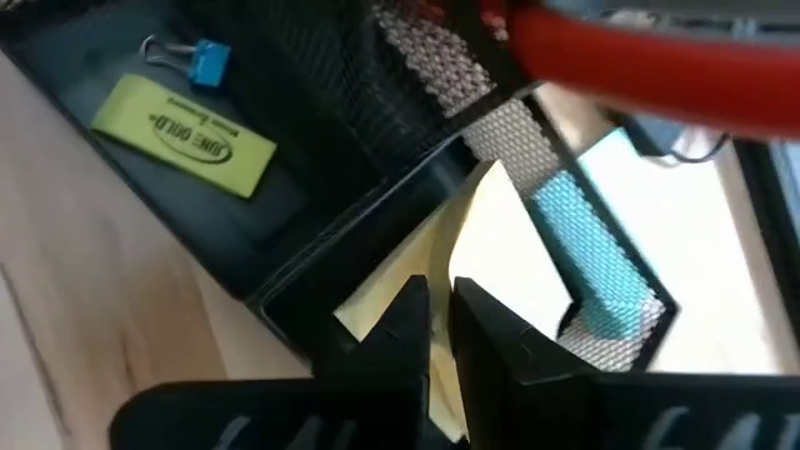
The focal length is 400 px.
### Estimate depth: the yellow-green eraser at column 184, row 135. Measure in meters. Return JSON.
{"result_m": 0.124}

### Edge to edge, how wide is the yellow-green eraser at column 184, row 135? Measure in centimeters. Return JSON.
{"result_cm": 2.1}

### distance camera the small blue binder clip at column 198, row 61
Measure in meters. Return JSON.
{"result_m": 0.130}

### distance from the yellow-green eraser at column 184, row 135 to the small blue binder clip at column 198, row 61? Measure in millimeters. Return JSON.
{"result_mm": 26}

